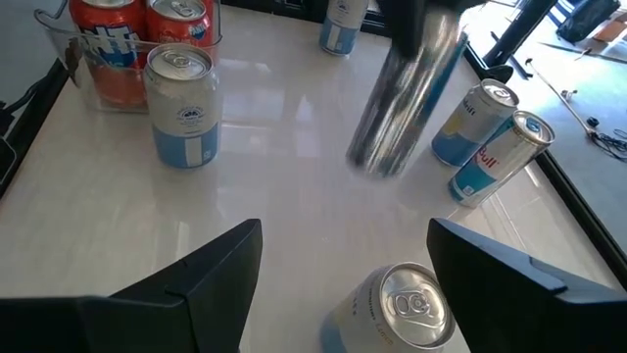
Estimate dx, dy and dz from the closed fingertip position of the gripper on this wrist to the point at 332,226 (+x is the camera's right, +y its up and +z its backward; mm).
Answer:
(5, -36, -256)

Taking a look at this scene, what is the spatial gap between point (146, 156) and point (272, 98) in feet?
0.642

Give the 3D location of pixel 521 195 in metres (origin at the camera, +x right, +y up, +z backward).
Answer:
(0.313, -0.027, -0.489)

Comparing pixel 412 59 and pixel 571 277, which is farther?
pixel 412 59

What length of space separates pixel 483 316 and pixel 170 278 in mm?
72

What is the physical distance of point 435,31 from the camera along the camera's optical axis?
0.728 feet

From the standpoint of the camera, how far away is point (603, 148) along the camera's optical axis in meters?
2.499

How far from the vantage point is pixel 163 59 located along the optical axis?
0.277 meters

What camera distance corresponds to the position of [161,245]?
0.301 meters

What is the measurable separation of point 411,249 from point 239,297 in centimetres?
32.2

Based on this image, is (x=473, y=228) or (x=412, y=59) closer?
(x=412, y=59)

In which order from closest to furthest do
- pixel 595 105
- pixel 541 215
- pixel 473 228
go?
pixel 473 228, pixel 541 215, pixel 595 105

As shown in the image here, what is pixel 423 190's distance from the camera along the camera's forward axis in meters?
0.439

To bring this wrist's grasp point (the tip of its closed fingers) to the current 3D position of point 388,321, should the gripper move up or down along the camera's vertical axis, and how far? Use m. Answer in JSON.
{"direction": "down", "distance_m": 0.065}

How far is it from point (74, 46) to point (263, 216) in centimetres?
25.4

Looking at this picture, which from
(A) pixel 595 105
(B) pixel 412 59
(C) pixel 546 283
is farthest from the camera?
(A) pixel 595 105

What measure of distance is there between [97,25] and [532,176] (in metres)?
0.630

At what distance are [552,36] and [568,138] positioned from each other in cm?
216.7

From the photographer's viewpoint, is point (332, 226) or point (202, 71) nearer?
point (202, 71)

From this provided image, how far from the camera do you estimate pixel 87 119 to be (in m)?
0.366

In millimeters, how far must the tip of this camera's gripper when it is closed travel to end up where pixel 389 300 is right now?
108

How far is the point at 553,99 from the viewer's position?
283.4 cm

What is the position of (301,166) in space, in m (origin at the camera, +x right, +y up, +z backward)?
(-0.023, 0.016, -0.407)

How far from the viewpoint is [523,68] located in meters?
3.106

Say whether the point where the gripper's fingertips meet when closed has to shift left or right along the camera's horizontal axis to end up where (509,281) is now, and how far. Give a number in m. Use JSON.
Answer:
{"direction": "right", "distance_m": 0.030}

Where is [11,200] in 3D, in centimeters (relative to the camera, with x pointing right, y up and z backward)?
(-28.4, -2.0, -29.1)

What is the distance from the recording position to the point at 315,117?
47.2 centimetres
